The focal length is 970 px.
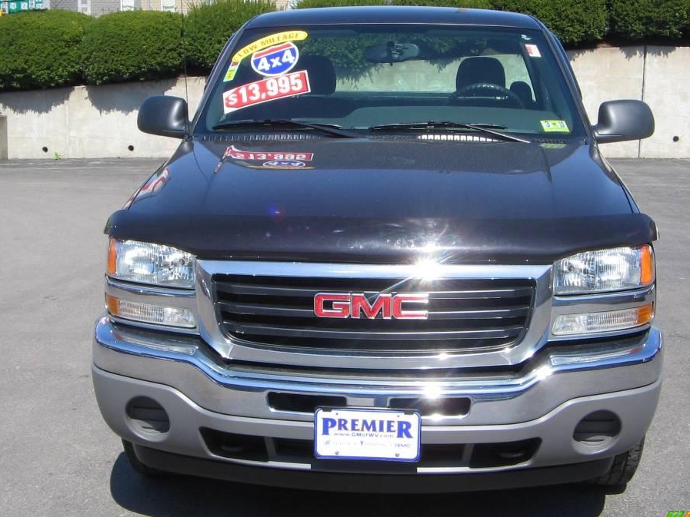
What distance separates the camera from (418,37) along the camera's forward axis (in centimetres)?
492

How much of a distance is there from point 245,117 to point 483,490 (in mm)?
2136

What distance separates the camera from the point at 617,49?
1721cm

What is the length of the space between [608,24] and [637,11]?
2.24ft

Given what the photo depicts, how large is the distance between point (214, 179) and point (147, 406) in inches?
34.8

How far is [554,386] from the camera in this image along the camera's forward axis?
3.08m

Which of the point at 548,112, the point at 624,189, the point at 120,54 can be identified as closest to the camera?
the point at 624,189

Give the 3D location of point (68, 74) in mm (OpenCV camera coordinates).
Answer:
(-5260, -3492, 18351)

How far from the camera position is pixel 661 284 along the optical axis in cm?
752

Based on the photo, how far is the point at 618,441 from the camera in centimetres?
322

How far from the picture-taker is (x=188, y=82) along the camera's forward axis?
17.6m

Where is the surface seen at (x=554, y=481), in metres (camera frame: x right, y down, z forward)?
(0.71, 0.76, 3.29)

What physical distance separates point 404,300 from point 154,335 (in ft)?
2.84

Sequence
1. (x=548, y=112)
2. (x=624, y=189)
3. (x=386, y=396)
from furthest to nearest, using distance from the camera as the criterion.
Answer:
(x=548, y=112) > (x=624, y=189) > (x=386, y=396)

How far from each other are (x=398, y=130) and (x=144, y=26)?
1433 centimetres

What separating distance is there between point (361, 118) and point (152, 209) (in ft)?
4.40

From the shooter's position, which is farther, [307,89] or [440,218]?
[307,89]

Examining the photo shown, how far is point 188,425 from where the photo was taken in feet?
10.4

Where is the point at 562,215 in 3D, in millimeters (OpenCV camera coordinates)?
(732, -145, 3245)

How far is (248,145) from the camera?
13.6 ft

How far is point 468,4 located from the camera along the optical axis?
16.9 metres

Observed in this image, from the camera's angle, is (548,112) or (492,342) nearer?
(492,342)

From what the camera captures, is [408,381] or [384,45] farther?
[384,45]
